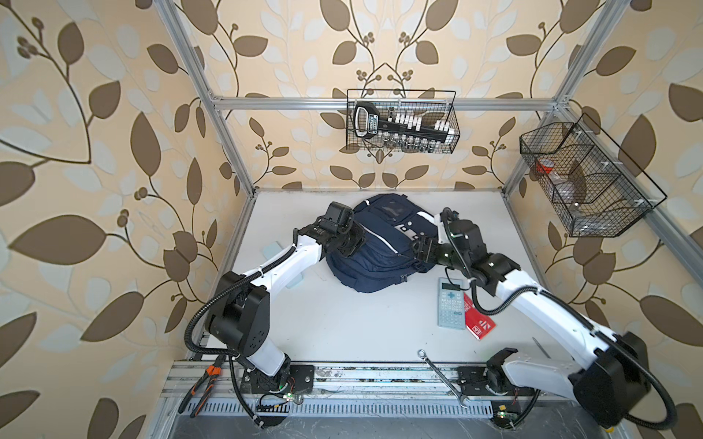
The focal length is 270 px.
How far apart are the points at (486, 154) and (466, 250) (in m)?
0.678
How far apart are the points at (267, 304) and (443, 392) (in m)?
0.580
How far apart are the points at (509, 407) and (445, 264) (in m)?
0.432
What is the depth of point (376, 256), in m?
0.843
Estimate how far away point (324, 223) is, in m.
0.685
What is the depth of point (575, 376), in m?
0.462
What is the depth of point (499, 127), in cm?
102.7
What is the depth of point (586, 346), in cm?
41.8
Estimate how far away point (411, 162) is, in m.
1.154
